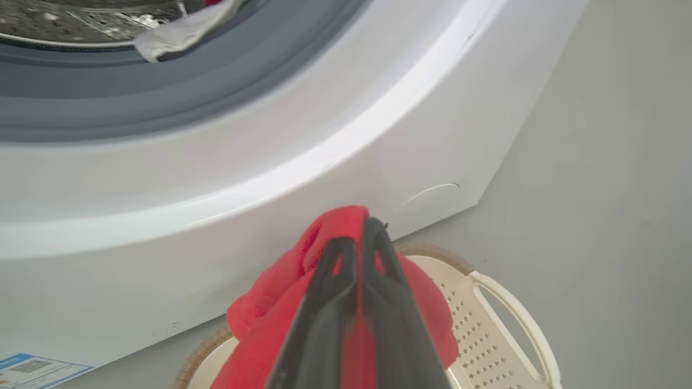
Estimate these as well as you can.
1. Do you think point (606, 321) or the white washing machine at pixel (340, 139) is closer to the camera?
the white washing machine at pixel (340, 139)
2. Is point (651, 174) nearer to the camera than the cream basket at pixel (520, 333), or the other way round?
the cream basket at pixel (520, 333)
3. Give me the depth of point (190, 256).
roughly 32.2 cm
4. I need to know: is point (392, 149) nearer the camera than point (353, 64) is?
nope
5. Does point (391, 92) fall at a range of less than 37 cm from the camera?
yep
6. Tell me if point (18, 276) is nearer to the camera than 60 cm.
yep
